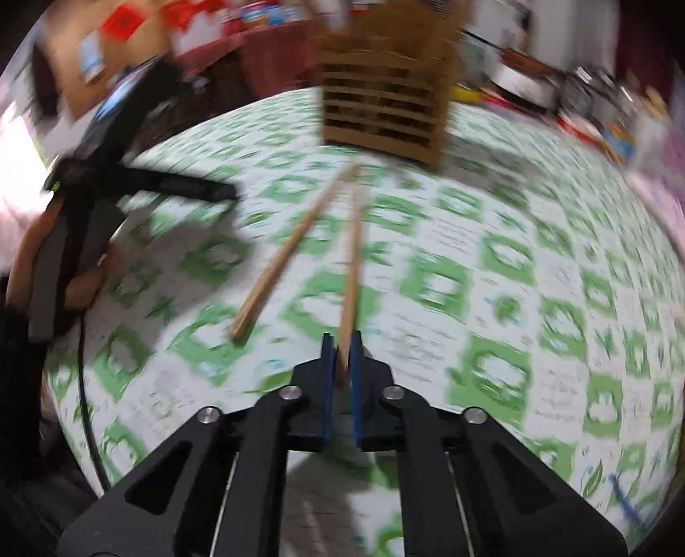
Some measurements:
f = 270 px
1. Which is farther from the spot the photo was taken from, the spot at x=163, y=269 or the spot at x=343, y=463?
It would be the spot at x=163, y=269.
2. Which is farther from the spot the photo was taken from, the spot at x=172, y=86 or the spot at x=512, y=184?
It would be the spot at x=512, y=184.
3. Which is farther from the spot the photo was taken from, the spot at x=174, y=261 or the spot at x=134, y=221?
It would be the spot at x=134, y=221.
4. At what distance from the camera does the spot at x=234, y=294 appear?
About 15.1 centimetres.
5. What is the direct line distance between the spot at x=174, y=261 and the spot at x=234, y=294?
My estimate is 6.7 centimetres.
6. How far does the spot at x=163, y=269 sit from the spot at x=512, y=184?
Looks like 34.0 centimetres.
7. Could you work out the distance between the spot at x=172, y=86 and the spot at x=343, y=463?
My estimate is 24.0 centimetres.
